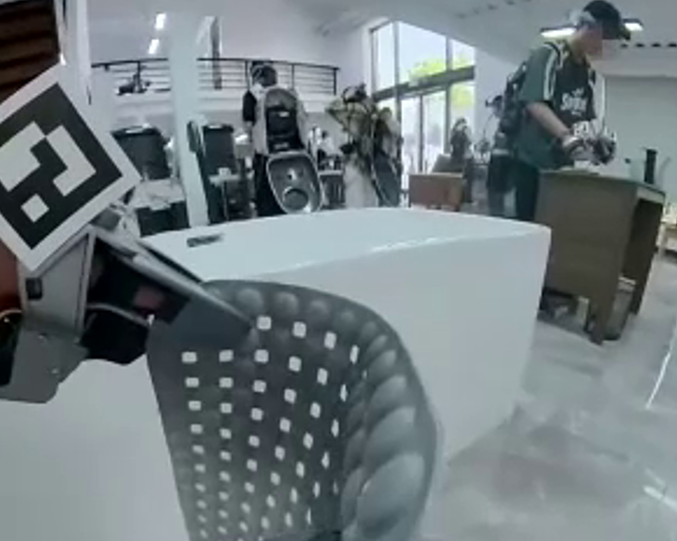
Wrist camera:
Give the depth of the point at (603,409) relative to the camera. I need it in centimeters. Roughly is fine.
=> 95 cm
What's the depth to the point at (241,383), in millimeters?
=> 220 mm
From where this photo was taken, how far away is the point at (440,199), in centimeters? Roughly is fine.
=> 432 cm
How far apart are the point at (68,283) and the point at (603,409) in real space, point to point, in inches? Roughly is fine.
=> 54 in
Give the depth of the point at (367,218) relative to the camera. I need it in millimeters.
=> 1299 mm
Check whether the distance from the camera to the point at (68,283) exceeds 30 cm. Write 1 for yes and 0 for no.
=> 0
